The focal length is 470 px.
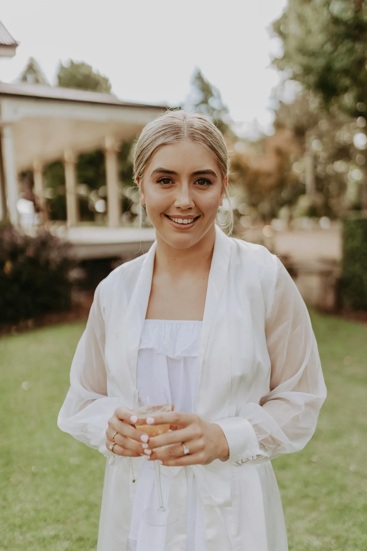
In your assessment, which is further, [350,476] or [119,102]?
[119,102]

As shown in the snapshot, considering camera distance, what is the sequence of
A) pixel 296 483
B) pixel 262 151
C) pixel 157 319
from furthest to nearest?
pixel 262 151 > pixel 296 483 > pixel 157 319

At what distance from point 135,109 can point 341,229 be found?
6.16 m

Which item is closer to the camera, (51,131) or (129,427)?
(129,427)

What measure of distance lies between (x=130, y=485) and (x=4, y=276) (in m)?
7.62

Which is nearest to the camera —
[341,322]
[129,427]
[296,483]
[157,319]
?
[129,427]

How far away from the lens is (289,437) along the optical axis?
5.36 feet

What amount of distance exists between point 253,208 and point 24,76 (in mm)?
15069

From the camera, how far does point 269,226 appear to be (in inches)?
814

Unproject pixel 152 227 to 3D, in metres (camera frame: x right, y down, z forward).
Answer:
(-0.98, -1.49, 14.81)

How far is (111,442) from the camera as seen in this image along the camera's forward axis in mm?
1542

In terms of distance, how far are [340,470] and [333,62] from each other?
301 inches

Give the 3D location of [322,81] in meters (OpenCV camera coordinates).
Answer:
(2.78, -3.87, 9.43)

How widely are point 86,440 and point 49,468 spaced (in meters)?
2.92

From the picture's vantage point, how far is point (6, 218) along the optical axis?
32.0 ft

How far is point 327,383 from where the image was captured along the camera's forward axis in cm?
615

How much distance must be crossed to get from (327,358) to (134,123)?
28.3 ft

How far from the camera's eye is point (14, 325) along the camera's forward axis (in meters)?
8.98

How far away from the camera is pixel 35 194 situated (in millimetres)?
12953

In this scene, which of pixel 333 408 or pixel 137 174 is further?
pixel 333 408

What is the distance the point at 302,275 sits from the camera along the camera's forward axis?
34.9ft

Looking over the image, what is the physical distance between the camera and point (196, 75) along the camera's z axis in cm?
2953

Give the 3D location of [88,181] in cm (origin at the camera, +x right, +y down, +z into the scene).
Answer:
(-535, -528, 2656)
